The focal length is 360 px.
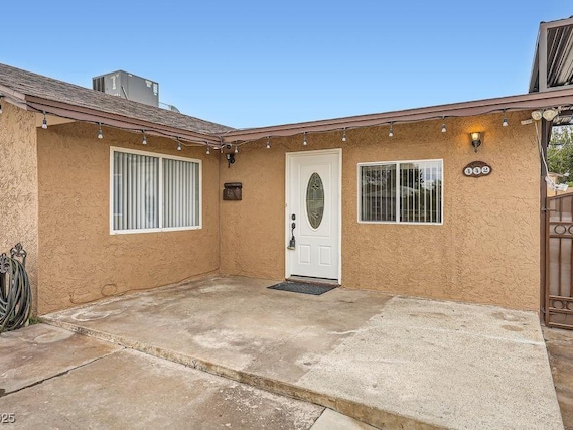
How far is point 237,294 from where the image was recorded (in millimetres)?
6263

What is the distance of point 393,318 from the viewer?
4.92 metres

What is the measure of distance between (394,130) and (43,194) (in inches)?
217

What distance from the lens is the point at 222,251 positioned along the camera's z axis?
26.6ft

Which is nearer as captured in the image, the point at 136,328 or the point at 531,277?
the point at 136,328

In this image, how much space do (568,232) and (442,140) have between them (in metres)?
2.13

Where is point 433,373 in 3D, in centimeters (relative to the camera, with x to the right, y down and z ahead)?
(133, 143, 329)

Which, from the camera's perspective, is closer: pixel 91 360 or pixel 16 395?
pixel 16 395

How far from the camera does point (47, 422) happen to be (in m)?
2.64

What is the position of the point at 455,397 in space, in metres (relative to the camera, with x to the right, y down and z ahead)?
(1.33, 1.44, 2.87)

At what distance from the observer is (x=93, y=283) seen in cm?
566

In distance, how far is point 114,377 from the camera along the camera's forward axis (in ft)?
11.1

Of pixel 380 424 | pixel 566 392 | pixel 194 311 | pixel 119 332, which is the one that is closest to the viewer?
pixel 380 424

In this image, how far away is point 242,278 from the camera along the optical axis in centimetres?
764

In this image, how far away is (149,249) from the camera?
21.5ft

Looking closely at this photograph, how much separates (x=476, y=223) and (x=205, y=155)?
5.37 m

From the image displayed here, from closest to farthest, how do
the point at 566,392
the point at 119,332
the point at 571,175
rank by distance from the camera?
the point at 566,392 < the point at 119,332 < the point at 571,175

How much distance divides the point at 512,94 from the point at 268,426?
483 cm

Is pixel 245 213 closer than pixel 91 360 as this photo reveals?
No

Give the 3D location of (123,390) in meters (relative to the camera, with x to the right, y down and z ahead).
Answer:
(-1.43, 1.53, 3.12)

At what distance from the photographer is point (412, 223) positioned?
615 cm

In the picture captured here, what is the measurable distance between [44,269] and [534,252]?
6.99 m

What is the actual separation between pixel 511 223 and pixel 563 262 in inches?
31.8
